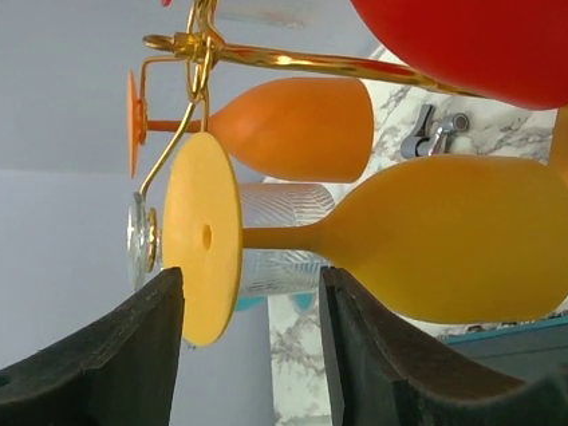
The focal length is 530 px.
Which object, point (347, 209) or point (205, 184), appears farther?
point (347, 209)

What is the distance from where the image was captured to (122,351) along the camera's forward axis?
0.088 meters

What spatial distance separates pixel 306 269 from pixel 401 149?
35.8cm

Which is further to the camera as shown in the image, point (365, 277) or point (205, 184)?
point (365, 277)

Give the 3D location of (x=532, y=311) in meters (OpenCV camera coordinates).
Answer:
(0.110, 0.044, 0.233)

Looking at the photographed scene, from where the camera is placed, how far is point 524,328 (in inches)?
15.98

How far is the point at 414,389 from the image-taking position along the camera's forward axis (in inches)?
2.46

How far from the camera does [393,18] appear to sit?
195 mm

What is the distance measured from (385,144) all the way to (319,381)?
0.390 meters

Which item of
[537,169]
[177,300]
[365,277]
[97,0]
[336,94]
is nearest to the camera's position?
[177,300]

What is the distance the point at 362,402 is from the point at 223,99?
31.56 inches

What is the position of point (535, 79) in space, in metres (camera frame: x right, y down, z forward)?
(0.096, -0.051, 0.200)

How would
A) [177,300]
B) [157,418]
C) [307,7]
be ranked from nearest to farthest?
[157,418], [177,300], [307,7]

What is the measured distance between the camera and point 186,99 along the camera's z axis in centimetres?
84.0

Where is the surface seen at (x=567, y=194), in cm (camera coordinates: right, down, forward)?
(12.5, -0.8, 23.1)

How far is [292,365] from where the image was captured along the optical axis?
937 mm

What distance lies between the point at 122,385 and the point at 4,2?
65.4cm

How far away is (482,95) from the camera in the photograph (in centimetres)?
22.3

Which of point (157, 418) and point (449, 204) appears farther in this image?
point (449, 204)

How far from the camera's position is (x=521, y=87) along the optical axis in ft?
0.673

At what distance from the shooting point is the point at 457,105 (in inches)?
22.00

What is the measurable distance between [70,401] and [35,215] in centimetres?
105.2
